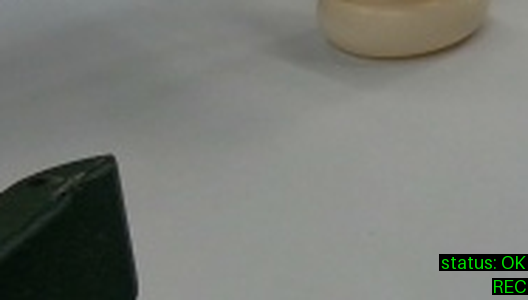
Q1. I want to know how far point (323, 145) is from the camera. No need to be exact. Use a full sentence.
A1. Looking through the camera, point (323, 145) is about 28 cm away.

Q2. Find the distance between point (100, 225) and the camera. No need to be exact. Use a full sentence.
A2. The camera sees point (100, 225) at a depth of 9 cm.

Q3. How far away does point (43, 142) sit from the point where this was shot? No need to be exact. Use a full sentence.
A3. Along the camera's viewing axis, point (43, 142) is 34 cm out.

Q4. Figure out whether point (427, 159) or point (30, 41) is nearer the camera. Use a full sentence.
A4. From the camera's viewpoint, the closer of point (30, 41) and point (427, 159) is point (427, 159).

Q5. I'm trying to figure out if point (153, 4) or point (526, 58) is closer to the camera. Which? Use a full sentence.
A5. Of point (153, 4) and point (526, 58), nearest the camera position is point (526, 58).

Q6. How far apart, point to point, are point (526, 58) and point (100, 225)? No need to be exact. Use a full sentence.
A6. Measured point to point, point (526, 58) and point (100, 225) are 28 cm apart.

